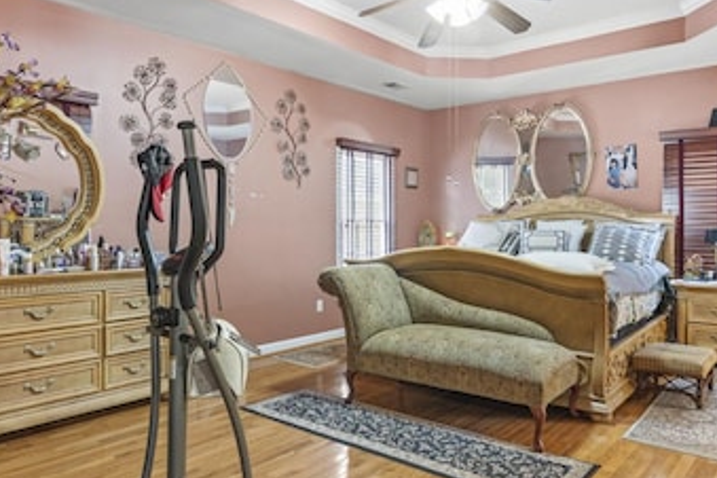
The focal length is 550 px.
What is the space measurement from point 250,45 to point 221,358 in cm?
325

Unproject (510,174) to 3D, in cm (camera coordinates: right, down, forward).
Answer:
(174, -74, 613)

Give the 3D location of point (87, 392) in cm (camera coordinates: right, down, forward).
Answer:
(-161, 92, 348)

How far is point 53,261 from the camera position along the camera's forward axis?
12.0 feet

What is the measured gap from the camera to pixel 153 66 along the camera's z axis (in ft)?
14.3

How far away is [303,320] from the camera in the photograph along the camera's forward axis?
549 centimetres

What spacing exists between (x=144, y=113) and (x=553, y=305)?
3279 millimetres

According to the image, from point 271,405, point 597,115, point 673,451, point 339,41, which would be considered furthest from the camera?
point 597,115

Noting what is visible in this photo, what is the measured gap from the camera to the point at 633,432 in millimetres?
3063

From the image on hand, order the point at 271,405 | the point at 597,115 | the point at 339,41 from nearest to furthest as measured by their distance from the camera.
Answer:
1. the point at 271,405
2. the point at 339,41
3. the point at 597,115

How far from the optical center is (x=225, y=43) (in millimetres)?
4568

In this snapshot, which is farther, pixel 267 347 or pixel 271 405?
pixel 267 347

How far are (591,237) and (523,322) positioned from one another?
2218 millimetres

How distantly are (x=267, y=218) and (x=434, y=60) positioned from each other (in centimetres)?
235

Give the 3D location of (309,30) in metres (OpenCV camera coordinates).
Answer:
(-0.36, -1.64, 4.36)

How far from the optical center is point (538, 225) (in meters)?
5.62

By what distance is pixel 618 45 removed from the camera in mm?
4676

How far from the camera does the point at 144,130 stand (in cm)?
432

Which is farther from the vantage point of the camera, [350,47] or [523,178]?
[523,178]

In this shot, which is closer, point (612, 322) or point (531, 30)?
point (612, 322)

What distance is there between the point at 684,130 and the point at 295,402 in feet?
13.9

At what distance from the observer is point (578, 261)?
4.13m

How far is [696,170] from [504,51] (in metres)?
2.16
